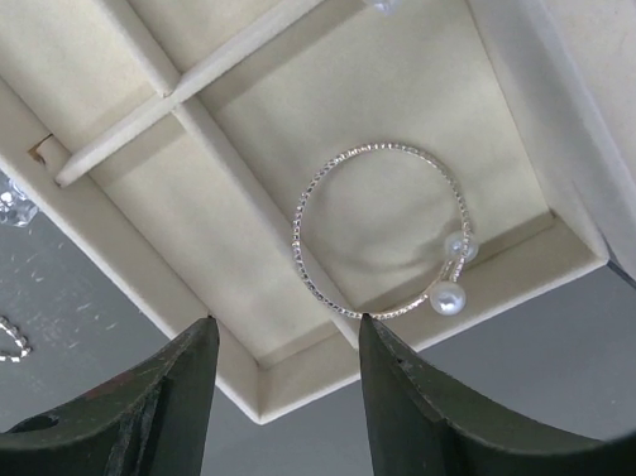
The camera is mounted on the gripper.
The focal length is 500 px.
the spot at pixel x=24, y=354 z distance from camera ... 189 mm.
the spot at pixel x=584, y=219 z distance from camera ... 148 mm.
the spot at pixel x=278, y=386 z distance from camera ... 184 mm.
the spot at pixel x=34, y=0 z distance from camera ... 137 mm.
